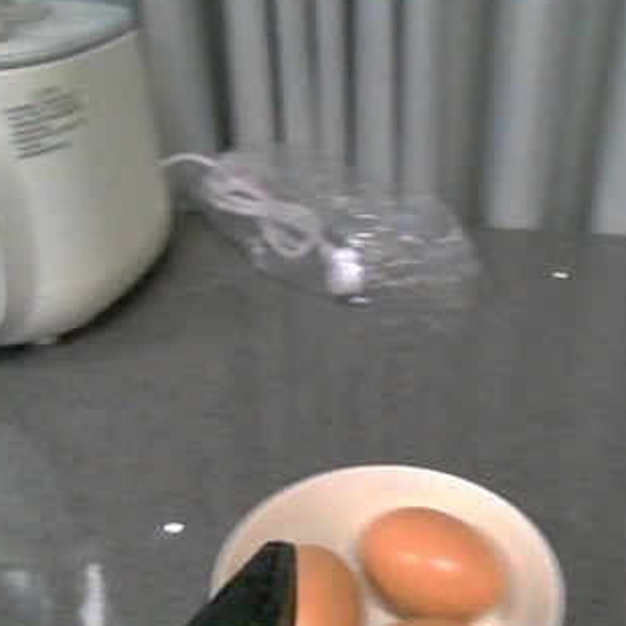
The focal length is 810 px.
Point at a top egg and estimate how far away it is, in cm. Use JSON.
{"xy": [430, 564], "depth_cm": 29.4}
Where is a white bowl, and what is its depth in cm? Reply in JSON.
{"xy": [323, 509], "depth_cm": 31.9}
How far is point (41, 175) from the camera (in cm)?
42.3
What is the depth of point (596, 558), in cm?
35.4
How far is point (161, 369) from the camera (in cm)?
47.5
